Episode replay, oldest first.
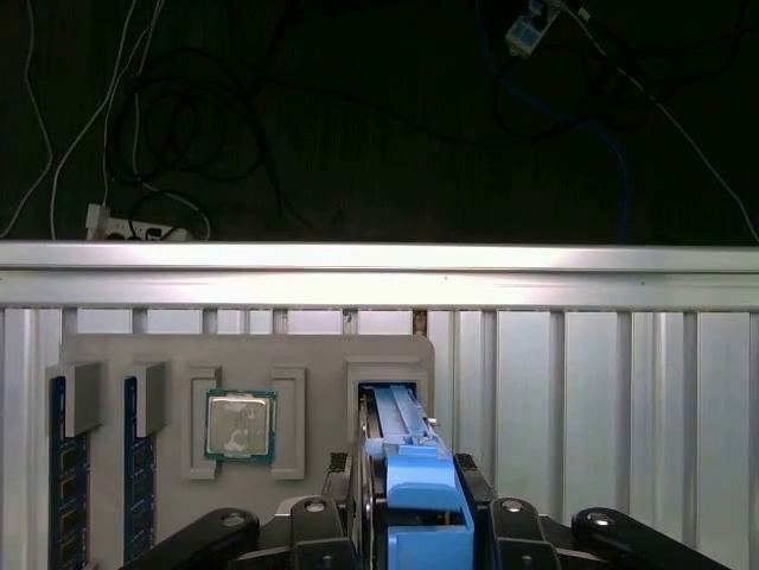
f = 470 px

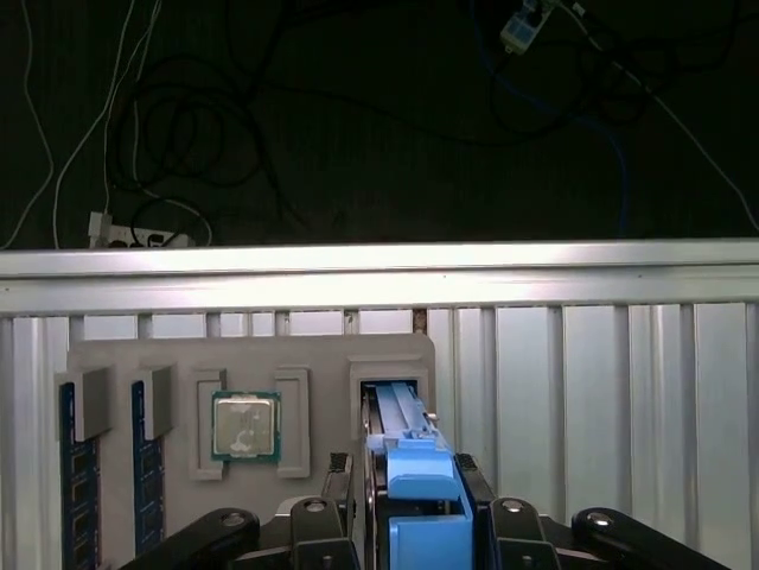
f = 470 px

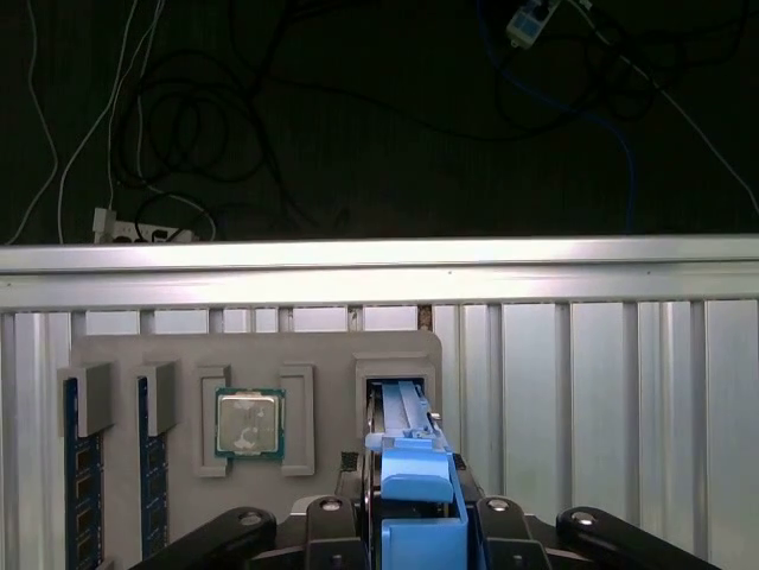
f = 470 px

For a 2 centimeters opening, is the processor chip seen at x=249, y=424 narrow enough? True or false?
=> False.
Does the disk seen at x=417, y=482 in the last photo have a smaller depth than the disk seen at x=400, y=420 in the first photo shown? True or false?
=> True.
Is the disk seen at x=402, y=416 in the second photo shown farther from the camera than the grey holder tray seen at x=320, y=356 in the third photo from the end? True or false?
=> False.
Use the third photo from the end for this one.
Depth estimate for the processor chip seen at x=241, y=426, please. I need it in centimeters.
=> Roughly 24.5 centimeters.
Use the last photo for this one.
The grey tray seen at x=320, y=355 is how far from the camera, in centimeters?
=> Roughly 26.1 centimeters.
